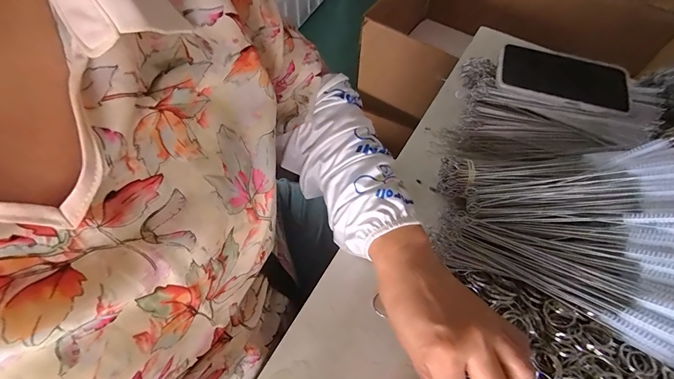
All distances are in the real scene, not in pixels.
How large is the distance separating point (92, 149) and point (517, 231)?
0.33 m

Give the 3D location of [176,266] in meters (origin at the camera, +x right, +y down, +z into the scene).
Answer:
(-0.088, 0.042, 0.182)

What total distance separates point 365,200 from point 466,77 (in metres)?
0.30

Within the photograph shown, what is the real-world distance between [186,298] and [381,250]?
5.74 inches

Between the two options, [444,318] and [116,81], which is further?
[444,318]

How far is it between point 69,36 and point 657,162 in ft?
1.44

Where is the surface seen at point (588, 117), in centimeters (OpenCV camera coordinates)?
(30.7, -8.8, 40.7)

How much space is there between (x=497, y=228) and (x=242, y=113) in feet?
0.84

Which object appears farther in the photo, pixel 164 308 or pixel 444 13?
pixel 444 13

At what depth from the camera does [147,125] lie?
0.17 meters

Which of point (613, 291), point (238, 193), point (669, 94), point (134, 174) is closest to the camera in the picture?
point (134, 174)

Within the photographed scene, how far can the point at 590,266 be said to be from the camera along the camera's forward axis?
0.29 m

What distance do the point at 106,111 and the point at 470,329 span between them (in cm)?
24.4

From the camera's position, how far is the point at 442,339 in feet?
0.73

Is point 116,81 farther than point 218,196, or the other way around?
point 218,196

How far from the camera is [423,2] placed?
3.419 ft

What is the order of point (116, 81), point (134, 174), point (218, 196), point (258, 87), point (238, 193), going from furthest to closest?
point (258, 87) > point (238, 193) > point (218, 196) > point (134, 174) > point (116, 81)

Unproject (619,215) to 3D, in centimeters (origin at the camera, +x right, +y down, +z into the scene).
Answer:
(25.3, 2.3, 29.8)

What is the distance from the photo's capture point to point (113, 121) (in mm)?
147

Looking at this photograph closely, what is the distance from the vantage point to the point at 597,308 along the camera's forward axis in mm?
271

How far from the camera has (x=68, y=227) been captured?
0.14 meters

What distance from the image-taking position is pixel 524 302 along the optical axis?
296 millimetres

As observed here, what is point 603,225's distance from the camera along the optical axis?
0.30 metres
